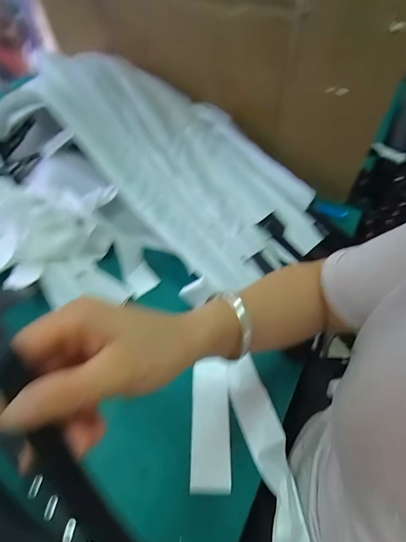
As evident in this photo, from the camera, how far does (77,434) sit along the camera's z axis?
17.4 centimetres

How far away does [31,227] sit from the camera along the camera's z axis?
514 mm

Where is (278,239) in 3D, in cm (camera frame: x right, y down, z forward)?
(12.7, -5.3, 50.6)

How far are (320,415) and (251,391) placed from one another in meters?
0.105

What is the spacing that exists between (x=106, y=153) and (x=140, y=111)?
9.9 cm

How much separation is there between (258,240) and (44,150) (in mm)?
451

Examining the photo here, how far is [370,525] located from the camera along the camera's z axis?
0.697 feet

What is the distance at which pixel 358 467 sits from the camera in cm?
24.0

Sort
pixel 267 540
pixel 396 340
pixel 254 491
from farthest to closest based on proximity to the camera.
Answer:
pixel 267 540 > pixel 254 491 > pixel 396 340

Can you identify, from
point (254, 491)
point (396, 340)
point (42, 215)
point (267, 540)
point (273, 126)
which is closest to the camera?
point (396, 340)

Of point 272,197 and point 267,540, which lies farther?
point 272,197

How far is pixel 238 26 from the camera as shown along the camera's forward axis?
38.7 cm

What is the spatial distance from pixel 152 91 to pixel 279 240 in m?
0.351

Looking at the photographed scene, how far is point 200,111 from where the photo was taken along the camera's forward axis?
21.40 inches

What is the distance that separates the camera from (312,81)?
40.4 centimetres

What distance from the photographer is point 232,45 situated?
436mm

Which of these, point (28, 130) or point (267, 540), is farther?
point (28, 130)

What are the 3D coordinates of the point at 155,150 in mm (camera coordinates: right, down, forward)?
(-84, -213, 532)

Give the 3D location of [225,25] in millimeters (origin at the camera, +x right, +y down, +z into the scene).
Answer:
(30, -335, 411)

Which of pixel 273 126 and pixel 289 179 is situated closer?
pixel 289 179

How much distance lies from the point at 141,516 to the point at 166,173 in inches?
18.73

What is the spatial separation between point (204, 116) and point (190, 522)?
0.587 meters

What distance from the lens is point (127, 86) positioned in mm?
538
